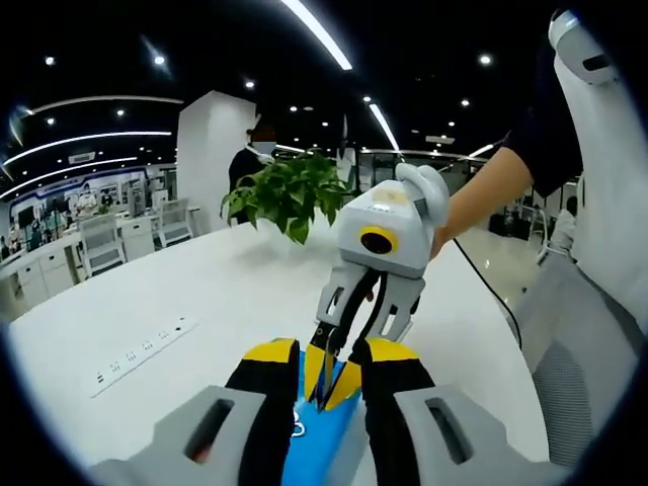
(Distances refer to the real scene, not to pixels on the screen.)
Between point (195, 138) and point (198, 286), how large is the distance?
3.199 meters

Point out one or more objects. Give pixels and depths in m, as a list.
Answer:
- potted plant (289, 191): 0.541 m

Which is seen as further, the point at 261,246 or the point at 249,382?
the point at 261,246

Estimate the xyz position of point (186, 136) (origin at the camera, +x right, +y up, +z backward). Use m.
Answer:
(-2.321, 1.766, -2.606)

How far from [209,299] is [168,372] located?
21.9cm

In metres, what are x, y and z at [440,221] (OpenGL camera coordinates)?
(0.083, 0.017, -0.142)

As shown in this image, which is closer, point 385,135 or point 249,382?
point 249,382

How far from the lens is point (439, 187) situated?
13.5cm

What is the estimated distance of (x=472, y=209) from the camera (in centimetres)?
20.9

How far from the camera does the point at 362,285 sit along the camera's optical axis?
0.598 ft

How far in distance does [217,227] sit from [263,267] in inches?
100.11

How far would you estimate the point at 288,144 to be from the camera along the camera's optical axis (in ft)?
16.451

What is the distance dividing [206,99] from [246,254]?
322.7cm

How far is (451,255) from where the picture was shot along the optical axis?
0.668 m

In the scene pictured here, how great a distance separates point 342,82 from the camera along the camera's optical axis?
2.922m

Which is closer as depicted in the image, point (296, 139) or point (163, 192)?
point (163, 192)

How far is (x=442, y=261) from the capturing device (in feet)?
2.025

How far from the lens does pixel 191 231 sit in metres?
2.479
